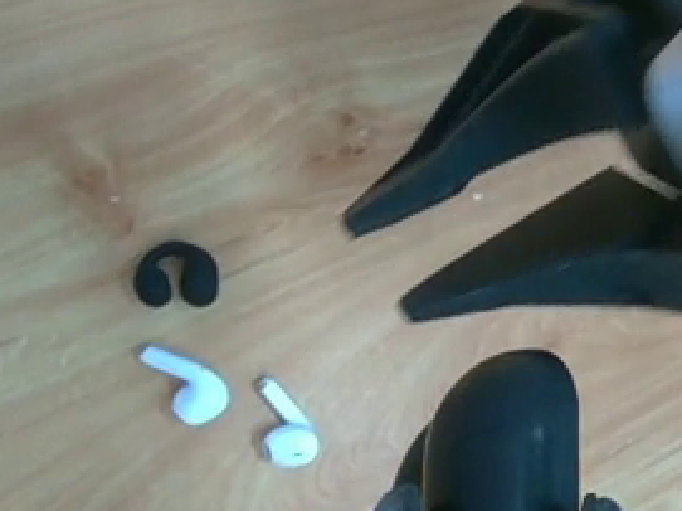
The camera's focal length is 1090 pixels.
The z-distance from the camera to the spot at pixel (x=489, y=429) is 14.7 cm.
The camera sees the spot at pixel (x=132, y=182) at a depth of 37.8 cm.
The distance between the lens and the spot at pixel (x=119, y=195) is 37.5 cm.
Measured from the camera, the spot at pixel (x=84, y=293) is 36.8 cm away.
